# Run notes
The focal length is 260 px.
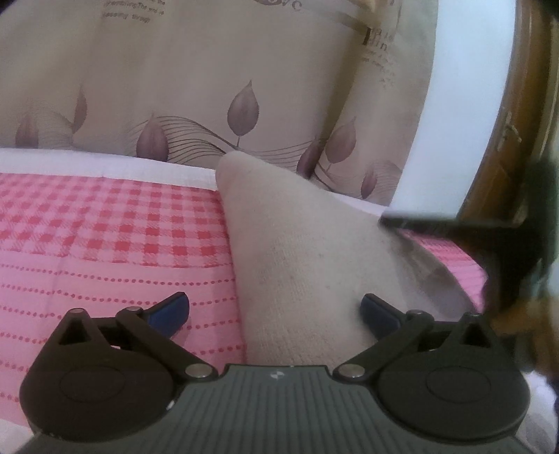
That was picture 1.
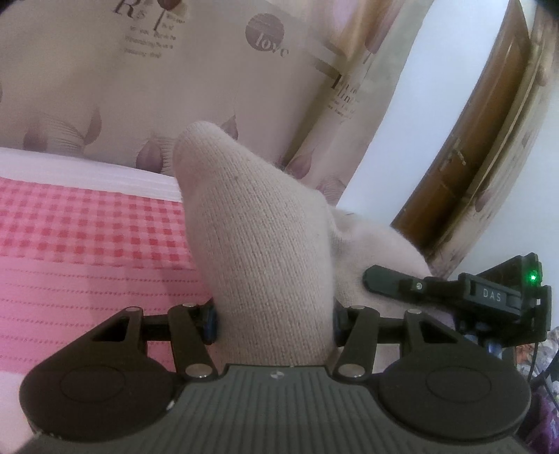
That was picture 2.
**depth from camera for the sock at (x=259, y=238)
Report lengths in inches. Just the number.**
4.2

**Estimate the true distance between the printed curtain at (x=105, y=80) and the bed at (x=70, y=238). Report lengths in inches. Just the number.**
10.4

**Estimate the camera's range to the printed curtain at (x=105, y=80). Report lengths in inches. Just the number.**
11.9

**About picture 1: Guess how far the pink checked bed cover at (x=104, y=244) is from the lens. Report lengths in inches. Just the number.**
7.1

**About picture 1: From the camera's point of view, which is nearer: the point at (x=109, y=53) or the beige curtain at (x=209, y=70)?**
point at (x=109, y=53)

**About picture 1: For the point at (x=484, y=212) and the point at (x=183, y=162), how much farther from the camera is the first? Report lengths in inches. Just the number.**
16.5

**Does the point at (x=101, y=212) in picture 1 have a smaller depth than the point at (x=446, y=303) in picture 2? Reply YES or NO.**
NO

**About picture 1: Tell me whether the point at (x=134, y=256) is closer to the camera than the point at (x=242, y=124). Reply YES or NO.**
YES

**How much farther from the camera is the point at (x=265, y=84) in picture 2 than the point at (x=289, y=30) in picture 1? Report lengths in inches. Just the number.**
4.8

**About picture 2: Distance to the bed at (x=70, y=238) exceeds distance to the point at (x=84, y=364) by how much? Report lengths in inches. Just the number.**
7.6

